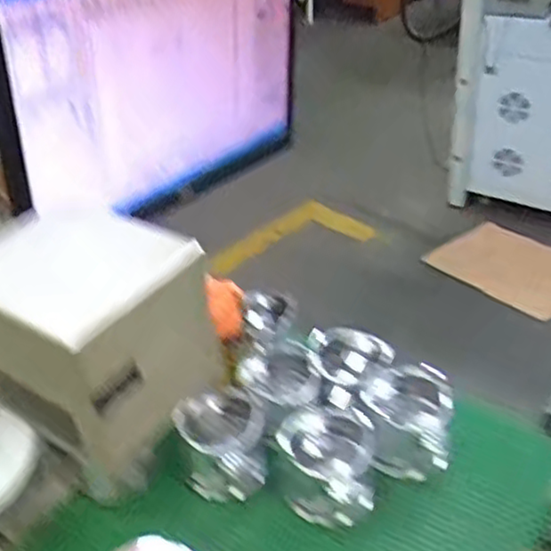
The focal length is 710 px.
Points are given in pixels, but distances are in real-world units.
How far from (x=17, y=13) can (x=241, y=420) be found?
0.486m

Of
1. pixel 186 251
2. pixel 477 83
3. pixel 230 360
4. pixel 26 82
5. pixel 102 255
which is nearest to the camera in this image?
pixel 186 251

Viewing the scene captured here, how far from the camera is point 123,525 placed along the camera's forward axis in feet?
2.516

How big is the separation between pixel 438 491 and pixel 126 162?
50.3 centimetres

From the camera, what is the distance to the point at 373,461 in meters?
0.804

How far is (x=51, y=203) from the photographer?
69.3 cm

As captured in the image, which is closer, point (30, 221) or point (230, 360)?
point (30, 221)

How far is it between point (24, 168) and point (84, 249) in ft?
0.341

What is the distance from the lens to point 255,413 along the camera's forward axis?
0.780 meters

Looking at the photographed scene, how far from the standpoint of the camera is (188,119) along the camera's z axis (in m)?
0.842

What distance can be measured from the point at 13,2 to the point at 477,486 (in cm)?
68.7

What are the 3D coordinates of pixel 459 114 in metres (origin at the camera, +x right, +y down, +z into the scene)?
(0.724, -0.636, 2.814)

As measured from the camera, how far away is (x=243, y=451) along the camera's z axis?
2.527 ft

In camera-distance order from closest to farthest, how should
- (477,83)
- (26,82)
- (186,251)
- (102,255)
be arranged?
(186,251) → (26,82) → (102,255) → (477,83)

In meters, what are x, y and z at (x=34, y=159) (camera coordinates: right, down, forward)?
(-0.231, -0.111, 0.666)

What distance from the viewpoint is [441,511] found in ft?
2.599

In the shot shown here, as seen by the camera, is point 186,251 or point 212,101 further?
point 212,101

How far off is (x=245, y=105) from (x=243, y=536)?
1.672 ft

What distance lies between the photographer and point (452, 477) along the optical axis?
820 mm

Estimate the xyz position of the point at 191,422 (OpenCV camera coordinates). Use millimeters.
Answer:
(-96, 167, 810)

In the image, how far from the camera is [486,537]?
774 mm

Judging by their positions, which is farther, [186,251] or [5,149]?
[5,149]

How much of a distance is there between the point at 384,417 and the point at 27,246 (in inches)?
16.20
